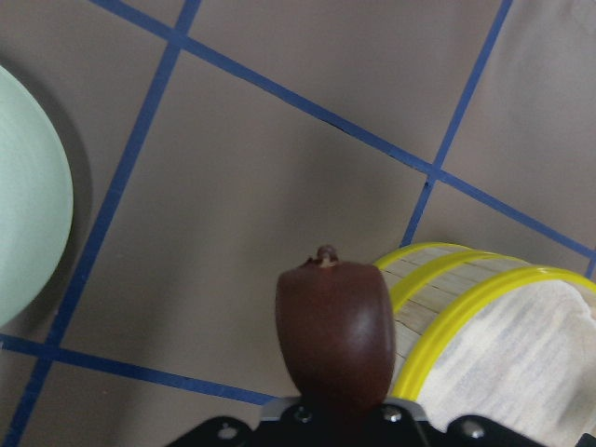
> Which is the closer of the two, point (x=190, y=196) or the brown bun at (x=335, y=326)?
the brown bun at (x=335, y=326)
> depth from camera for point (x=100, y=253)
305 mm
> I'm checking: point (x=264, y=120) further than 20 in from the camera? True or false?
false
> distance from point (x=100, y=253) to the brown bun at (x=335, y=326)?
243 mm
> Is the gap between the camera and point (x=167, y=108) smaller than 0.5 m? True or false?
true
